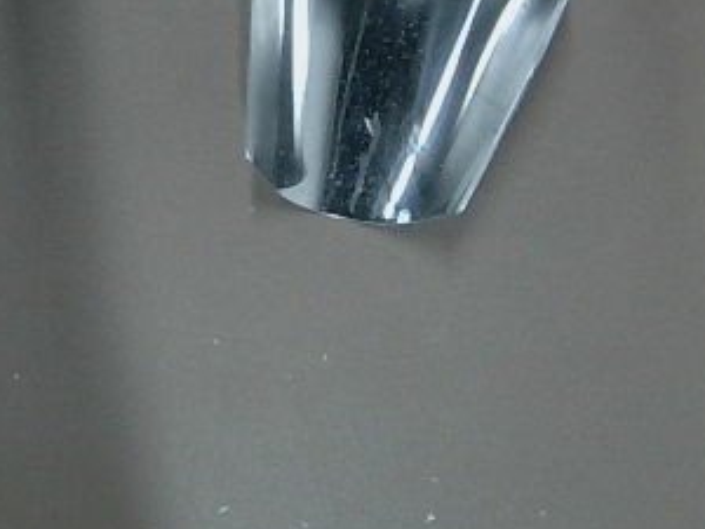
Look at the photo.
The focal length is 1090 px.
The surface at (x=62, y=74) is at a depth of 33.6 centimetres.
Looking through the camera, the surface at (x=435, y=506) is about 36.4 centimetres away.
In this image, the depth of the surface at (x=670, y=92) is roughly 35.4 centimetres.
Taking depth into account, the surface at (x=139, y=332) and the surface at (x=121, y=323) are 0.7 centimetres apart.
The surface at (x=583, y=85) lies at roughly 35.2 centimetres from the camera.
